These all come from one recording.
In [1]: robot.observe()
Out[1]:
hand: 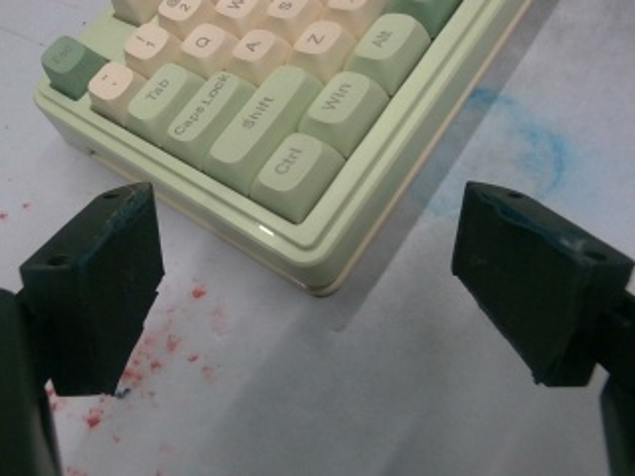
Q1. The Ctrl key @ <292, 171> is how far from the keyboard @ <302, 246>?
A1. 0.8 in

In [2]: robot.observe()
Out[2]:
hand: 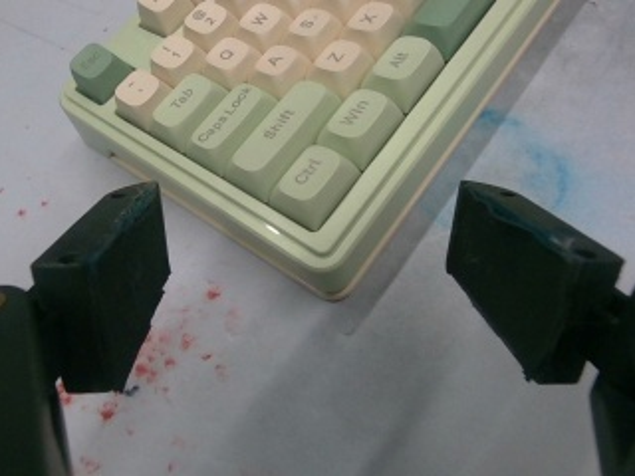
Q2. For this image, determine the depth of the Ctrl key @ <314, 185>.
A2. 4.7 in

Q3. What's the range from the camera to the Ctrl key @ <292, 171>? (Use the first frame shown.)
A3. 4.5 in

